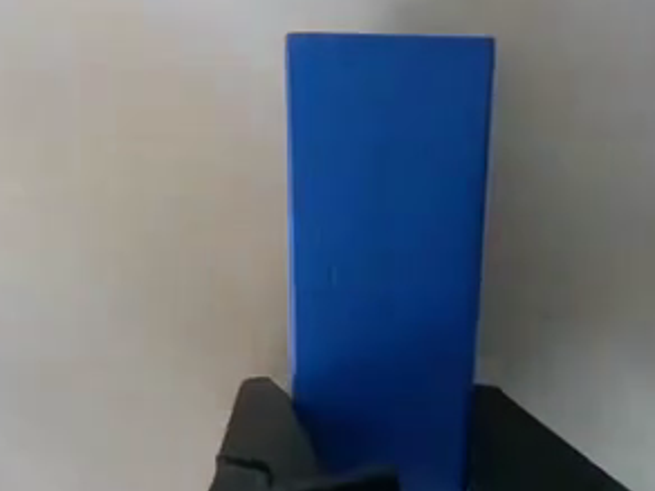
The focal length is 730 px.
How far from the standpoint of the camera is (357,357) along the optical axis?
0.290 ft

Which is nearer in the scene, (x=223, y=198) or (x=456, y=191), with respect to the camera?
(x=456, y=191)

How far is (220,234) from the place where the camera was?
11.2 centimetres

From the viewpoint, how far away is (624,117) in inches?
4.00

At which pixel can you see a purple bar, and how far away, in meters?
(389, 294), 0.086 meters

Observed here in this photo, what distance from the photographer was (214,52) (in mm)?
107

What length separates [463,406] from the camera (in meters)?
0.089

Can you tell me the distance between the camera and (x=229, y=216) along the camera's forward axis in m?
0.111

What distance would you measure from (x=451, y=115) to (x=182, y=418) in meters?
0.069

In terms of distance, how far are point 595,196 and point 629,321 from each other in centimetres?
2.1

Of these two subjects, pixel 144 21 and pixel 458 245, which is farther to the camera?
pixel 144 21

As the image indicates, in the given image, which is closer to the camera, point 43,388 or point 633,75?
point 633,75

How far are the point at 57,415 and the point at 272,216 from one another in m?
0.050

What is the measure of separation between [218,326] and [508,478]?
0.055 meters

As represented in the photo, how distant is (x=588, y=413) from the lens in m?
0.112

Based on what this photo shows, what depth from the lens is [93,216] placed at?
0.374ft

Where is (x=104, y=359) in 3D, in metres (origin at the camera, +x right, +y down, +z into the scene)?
(-0.035, 0.019, 0.119)

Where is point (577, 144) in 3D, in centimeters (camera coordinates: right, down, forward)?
(3.6, -1.5, 10.3)
